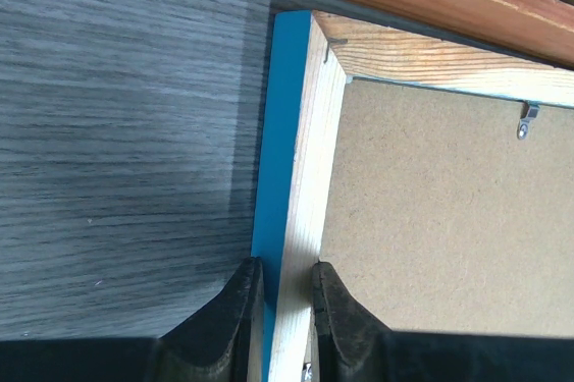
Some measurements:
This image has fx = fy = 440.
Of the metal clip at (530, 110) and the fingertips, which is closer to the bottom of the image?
The fingertips.
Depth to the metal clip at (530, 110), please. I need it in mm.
196 mm.
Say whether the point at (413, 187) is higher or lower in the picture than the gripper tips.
Higher.
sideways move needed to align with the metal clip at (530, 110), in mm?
Right by 110 mm.
